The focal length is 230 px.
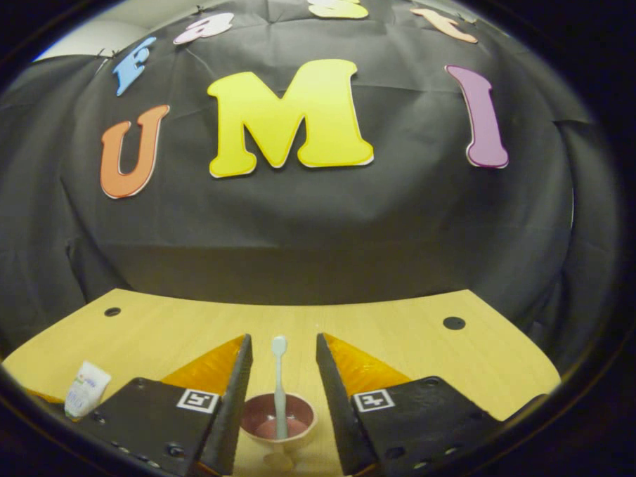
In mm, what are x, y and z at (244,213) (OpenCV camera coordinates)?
(-155, -61, 457)

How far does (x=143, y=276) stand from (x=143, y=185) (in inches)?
11.59

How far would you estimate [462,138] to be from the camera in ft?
1.23

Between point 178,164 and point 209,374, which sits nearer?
point 209,374

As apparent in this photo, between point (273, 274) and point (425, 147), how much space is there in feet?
1.48

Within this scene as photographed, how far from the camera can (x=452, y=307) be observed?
433 millimetres

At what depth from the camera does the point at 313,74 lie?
0.38 m

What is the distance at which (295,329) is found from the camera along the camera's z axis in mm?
416

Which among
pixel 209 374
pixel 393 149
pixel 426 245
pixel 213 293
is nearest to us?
pixel 209 374

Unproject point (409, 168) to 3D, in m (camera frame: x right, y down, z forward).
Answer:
(0.188, -0.158, 0.411)

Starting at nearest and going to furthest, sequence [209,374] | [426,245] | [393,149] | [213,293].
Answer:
[209,374] < [393,149] < [426,245] < [213,293]

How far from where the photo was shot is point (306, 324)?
1.422 ft

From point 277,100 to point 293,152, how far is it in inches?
5.78

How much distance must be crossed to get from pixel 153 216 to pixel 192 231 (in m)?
0.13

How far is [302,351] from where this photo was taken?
346mm

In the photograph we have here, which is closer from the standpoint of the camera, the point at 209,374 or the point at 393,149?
the point at 209,374

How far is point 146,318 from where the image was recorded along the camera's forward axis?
388 mm

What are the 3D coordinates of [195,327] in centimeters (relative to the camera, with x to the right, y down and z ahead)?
(-25.4, 21.6, 39.6)

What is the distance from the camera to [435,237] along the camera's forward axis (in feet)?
1.47

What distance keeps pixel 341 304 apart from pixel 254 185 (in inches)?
14.18

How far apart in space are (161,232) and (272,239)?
0.953 ft

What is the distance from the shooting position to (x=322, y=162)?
0.43 metres
